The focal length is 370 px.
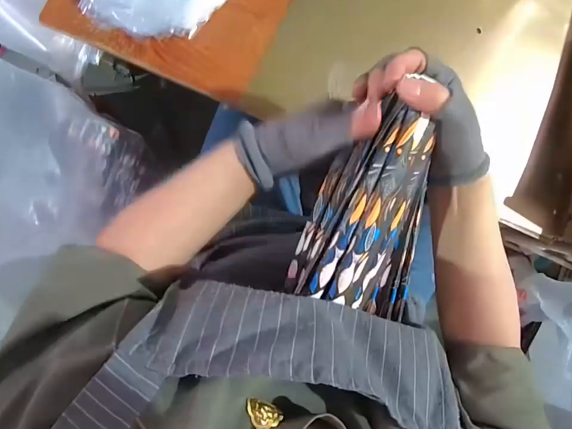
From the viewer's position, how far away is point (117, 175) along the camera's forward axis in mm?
683

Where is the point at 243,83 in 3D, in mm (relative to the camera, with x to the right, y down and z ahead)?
(-60, -168, 454)

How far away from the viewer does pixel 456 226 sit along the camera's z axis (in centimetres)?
29.5

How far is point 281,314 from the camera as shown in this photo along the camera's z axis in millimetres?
237

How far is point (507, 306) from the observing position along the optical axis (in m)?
0.29

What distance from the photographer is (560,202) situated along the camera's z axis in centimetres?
47.4

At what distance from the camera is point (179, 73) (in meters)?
0.44

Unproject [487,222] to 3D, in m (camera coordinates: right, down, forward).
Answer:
(0.172, 0.011, 0.281)

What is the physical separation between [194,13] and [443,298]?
0.44m

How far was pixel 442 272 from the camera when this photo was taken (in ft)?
1.06

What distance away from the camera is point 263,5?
1.399 feet

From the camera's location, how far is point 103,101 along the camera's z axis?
1.08 meters

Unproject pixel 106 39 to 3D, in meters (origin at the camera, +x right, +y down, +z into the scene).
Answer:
(-0.269, -0.230, 0.428)
